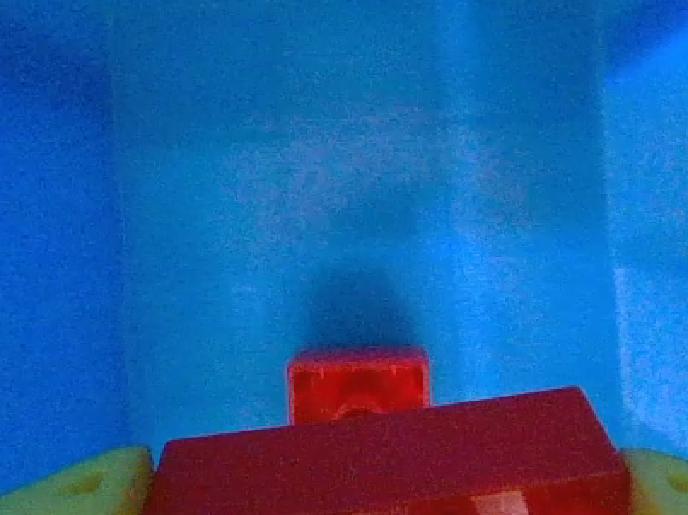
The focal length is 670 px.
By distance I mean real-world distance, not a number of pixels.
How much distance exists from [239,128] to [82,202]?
0.04m

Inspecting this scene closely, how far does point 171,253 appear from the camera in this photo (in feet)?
0.57

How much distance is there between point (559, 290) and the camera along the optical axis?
16.8 centimetres

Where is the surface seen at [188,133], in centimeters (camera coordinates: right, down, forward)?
(-3.9, -3.1, 17.1)

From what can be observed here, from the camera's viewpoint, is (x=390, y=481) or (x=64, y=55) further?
(x=64, y=55)

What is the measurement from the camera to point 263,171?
0.17 m

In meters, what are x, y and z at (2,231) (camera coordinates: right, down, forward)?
(-0.061, -0.005, 0.122)

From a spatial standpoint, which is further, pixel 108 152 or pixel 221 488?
pixel 108 152

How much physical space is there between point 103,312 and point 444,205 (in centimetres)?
8.6

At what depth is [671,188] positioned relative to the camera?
0.461 feet

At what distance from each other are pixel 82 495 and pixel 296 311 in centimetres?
9.5

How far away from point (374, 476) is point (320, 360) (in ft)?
0.24

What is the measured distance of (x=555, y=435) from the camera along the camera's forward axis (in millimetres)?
88

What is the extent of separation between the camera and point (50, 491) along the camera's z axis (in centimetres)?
8.0

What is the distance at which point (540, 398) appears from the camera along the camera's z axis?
96 mm

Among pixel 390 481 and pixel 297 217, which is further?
pixel 297 217

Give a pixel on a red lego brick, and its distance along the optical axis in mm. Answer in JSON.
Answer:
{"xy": [376, 464], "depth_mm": 86}

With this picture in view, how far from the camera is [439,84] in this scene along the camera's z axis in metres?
0.17
